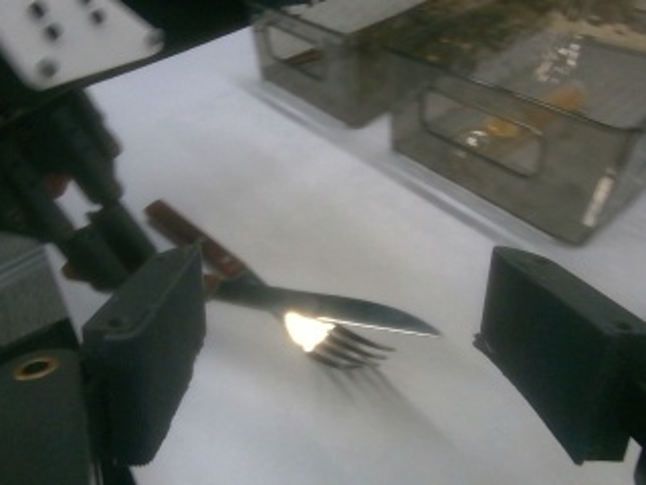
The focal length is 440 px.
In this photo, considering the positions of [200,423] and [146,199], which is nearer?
[200,423]

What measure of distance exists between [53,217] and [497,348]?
0.18 meters

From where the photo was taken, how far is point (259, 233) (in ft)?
0.94

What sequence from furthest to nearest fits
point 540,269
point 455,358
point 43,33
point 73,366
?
point 455,358
point 43,33
point 540,269
point 73,366

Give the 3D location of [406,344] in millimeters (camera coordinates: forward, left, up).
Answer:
(219, -41, -50)

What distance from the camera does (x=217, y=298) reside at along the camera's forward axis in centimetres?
24.9

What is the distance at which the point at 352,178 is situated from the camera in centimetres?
31.6

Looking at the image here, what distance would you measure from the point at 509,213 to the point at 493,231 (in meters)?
0.02

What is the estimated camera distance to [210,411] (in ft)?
0.67

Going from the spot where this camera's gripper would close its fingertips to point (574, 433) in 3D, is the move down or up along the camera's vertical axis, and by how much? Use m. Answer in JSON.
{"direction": "down", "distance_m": 0.025}

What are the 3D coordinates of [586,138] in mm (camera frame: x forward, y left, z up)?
(209, -123, 49)

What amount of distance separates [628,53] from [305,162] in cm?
31.0

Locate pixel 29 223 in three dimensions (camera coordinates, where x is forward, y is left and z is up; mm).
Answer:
(180, 125, 8)

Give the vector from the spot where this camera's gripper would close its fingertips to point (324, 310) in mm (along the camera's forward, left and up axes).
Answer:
(123, 4, -30)

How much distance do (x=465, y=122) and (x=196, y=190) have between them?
192mm

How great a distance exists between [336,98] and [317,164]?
0.06m

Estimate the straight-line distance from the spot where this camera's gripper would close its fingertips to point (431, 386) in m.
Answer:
0.12

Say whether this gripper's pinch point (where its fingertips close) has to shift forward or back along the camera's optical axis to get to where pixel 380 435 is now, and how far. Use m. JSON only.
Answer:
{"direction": "forward", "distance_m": 0.077}

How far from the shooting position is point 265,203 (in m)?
0.31

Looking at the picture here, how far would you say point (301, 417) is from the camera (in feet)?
0.65

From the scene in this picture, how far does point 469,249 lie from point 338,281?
79 mm

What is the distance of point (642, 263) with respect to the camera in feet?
0.79

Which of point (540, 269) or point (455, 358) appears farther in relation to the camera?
point (455, 358)

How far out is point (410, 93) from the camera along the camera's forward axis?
0.940ft

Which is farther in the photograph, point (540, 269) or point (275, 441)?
point (275, 441)

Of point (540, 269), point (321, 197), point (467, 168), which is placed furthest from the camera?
point (321, 197)

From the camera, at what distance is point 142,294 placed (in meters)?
0.07
